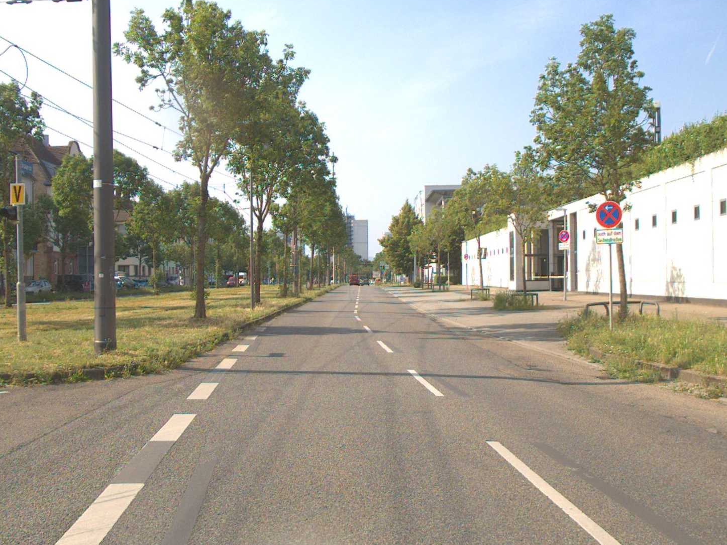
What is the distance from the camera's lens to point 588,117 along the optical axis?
2153 cm

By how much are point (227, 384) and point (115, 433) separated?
391 centimetres

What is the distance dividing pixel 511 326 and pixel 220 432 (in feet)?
61.0

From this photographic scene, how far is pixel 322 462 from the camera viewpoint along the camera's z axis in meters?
7.03

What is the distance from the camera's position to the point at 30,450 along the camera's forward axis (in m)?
7.25

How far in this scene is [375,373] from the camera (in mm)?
13550

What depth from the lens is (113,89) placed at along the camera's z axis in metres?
13.3

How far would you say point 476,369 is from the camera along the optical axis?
14493 mm

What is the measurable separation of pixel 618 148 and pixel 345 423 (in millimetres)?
14887

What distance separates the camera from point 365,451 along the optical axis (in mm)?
7407

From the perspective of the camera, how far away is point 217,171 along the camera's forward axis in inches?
934

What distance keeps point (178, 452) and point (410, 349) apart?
37.3ft

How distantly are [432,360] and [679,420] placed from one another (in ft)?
22.2

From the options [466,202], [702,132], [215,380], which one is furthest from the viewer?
[466,202]

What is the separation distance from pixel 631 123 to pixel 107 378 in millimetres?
17355

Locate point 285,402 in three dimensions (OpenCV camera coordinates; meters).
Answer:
(-1.00, 1.57, 10.28)

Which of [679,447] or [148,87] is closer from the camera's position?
[679,447]

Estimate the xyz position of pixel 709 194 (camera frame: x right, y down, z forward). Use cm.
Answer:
(1354, -291, 3240)

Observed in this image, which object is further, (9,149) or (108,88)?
(9,149)

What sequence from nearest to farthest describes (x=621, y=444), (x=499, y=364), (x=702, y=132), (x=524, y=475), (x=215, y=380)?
(x=524, y=475) < (x=621, y=444) < (x=215, y=380) < (x=499, y=364) < (x=702, y=132)

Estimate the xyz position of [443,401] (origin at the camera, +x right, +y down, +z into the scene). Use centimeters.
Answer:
(102, 158, 1047)

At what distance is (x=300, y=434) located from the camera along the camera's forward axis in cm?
810

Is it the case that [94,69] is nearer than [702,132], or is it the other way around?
[94,69]
